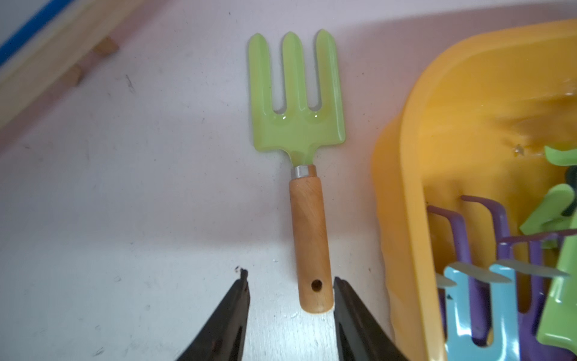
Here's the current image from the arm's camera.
**Question:** What's the camera's distance to the storage box at pixel (x=411, y=175)?
**Answer:** 8.6 cm.

**Question:** depth from camera for the green hand rake at pixel (x=306, y=202)
**Answer:** 13.0 cm.

**Question:** What's the length of the vector from the table at pixel (x=124, y=218) to the green hand rake at pixel (x=306, y=202)?
**Answer:** 13.3 cm.

**Question:** From the camera, how far is the table at pixel (x=124, y=218)?
**Answer:** 14.7 cm.

**Question:** Camera-to-point (x=327, y=106) range?
**Answer:** 15.3 cm.

**Question:** In this photo, does point (x=254, y=114) lie less than 8 cm from the point the shot was taken from? Yes or no?
**Answer:** No.

**Question:** What's the straight distance from point (x=327, y=106) over to the storage box at pixel (x=411, y=175)?
**Answer:** 8.7 cm.

**Question:** Compute the depth of point (x=355, y=23) in camera coordinates.
**Answer:** 16.4 cm.

